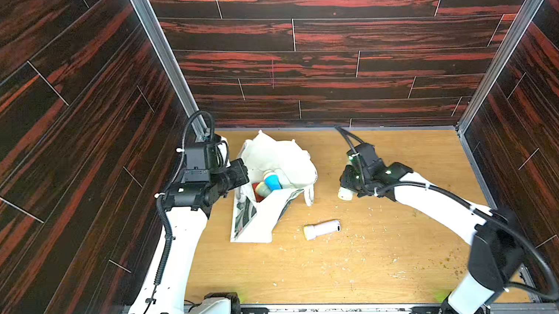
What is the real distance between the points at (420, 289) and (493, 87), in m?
0.792
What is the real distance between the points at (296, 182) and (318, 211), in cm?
13.3
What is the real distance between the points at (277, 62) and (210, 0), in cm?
27.2
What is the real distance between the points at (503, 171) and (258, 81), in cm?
95.9
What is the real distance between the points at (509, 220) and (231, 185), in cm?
56.8
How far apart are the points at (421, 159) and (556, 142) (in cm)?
43.2
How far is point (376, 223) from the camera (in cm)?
93.7
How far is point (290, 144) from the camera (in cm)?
88.0
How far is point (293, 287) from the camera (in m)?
0.814
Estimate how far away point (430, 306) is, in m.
0.768
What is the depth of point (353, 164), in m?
0.675
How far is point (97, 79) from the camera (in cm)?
68.0
